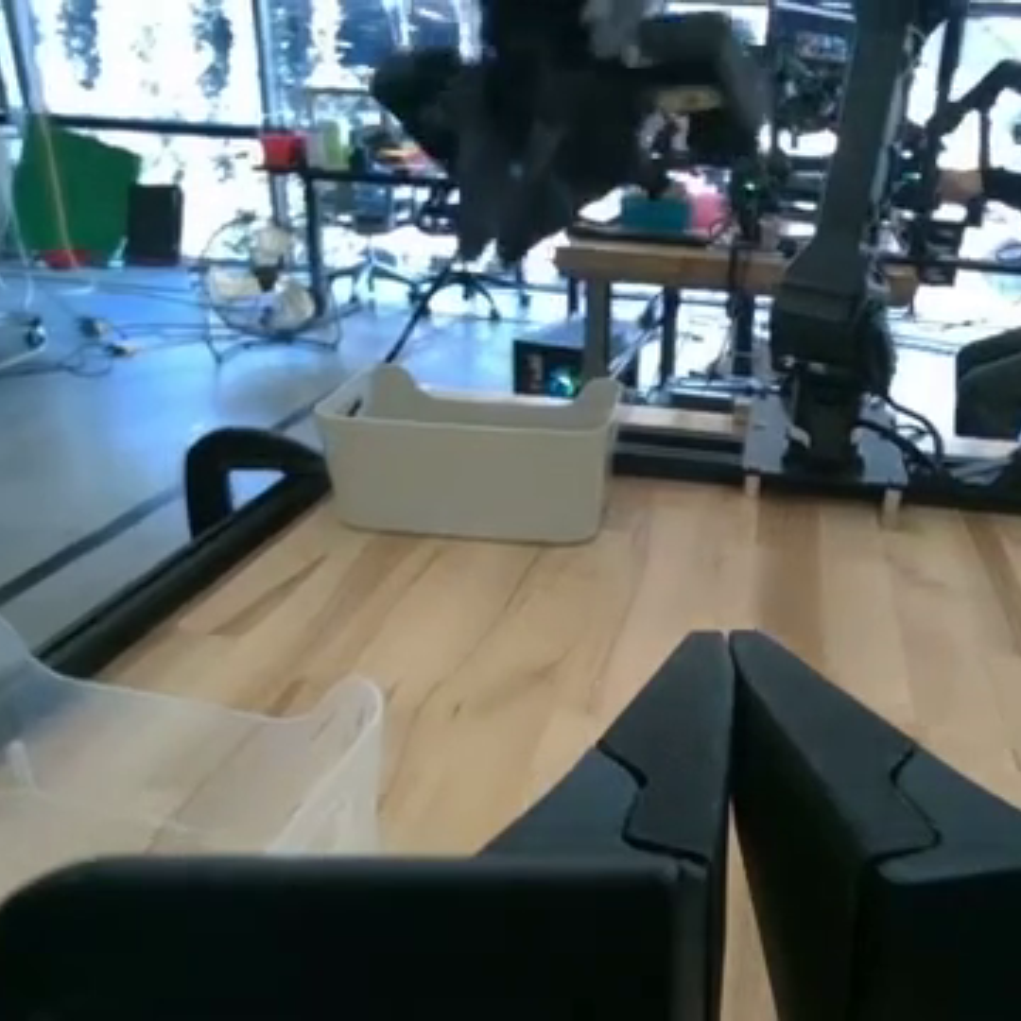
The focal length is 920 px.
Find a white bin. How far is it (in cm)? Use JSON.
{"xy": [455, 466], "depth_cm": 59.8}
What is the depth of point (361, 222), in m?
3.741
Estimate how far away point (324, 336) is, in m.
4.032
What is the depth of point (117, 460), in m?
2.828
